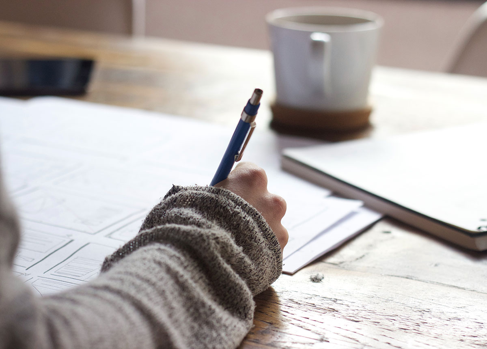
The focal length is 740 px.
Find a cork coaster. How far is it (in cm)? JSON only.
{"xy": [318, 121], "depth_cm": 65.4}
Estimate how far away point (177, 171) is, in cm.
55.8
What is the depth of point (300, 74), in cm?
64.0
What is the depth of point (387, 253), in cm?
46.1
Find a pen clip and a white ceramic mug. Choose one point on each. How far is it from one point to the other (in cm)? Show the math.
Pen clip: pixel (245, 143), depth ≈ 43.9 cm
White ceramic mug: pixel (323, 56), depth ≈ 61.4 cm
Offset across the image ≈ 10.3 cm
Depth offset = 61.4 - 43.9 = 17.5 cm
Straight-line distance = sqrt(offset across the image^2 + depth offset^2) = sqrt(10.3^2 + 17.5^2) = 20.3 cm
